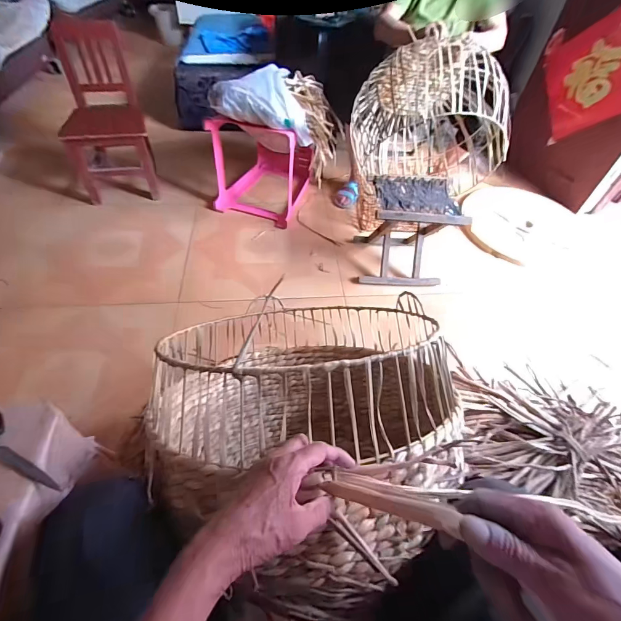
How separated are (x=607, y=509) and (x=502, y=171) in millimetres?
1674

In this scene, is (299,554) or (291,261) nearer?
(299,554)

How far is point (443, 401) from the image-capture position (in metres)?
0.486

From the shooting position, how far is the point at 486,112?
3.310ft

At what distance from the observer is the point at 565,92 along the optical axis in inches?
63.53

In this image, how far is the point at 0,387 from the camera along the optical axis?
969 mm

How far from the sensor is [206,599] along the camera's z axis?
259mm

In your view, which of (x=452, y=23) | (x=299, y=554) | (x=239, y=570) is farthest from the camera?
(x=452, y=23)

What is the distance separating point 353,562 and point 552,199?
1982 millimetres

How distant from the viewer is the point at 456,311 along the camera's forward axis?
5.506 feet

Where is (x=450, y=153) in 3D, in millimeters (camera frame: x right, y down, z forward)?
(598, -668, 1462)

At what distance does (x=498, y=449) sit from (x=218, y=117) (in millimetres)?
1410

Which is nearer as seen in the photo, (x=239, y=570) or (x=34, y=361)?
(x=239, y=570)

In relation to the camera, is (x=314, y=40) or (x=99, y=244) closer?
(x=99, y=244)

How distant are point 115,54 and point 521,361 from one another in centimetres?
189.8

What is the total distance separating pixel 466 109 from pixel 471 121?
17.17 inches

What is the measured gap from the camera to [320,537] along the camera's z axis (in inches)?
15.50

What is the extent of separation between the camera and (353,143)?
4.215 feet

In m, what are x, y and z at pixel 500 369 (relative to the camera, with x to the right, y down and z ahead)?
(0.600, 0.188, 1.082)

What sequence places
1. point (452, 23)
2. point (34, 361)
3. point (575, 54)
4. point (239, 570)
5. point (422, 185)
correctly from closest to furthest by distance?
1. point (239, 570)
2. point (34, 361)
3. point (422, 185)
4. point (452, 23)
5. point (575, 54)

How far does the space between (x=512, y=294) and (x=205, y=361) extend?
53.25 inches

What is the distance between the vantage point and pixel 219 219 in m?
1.489

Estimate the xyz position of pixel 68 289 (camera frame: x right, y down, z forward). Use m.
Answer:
(-0.814, -0.071, 1.152)
